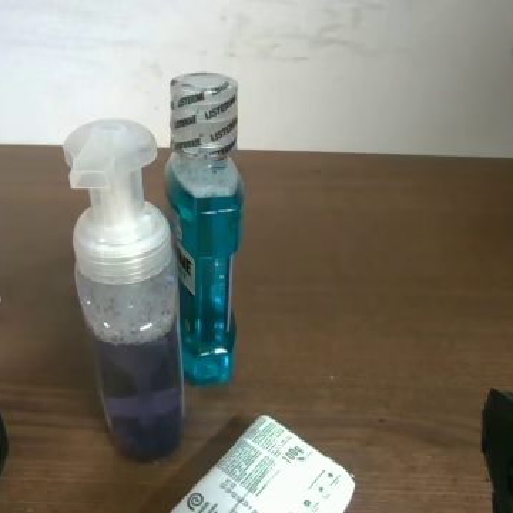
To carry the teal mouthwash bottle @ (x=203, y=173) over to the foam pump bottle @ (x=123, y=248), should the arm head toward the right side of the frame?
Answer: No.
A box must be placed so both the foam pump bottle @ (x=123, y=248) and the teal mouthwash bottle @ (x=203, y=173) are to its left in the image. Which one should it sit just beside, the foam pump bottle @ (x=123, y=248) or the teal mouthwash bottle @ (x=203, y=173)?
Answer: The teal mouthwash bottle.
